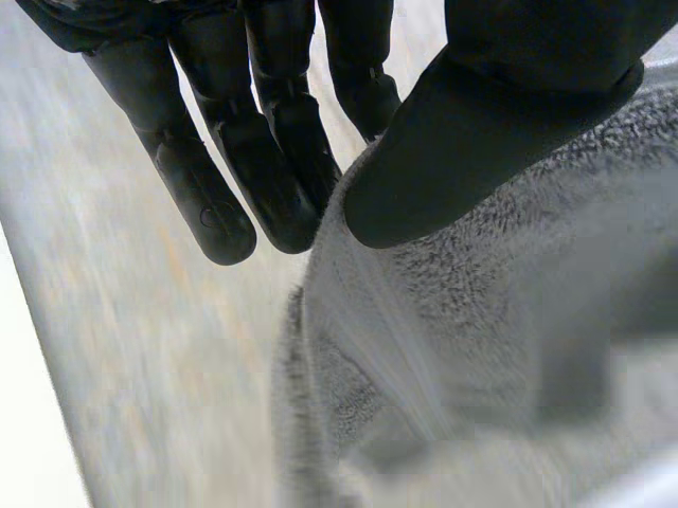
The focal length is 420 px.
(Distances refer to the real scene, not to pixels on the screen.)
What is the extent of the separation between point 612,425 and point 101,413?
2.435ft

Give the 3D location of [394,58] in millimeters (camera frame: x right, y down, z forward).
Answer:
(98, -357, 741)

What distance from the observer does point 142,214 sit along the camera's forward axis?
2.138 feet

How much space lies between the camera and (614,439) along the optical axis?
0.604 metres

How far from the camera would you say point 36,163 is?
0.650 meters

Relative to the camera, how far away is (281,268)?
64.5 centimetres

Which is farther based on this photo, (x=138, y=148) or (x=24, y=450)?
(x=138, y=148)

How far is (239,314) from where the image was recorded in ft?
2.053

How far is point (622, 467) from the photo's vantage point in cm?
59.5

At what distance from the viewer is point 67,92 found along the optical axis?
0.673 meters

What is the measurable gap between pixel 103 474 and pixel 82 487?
0.087ft

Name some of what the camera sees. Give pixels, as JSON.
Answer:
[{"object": "towel", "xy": [476, 349]}]

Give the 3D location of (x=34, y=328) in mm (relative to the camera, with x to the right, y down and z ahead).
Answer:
(-446, 104, 601)

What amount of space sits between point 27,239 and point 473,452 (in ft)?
2.416

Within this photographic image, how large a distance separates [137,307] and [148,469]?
228mm

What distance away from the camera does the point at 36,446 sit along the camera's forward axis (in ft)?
1.708
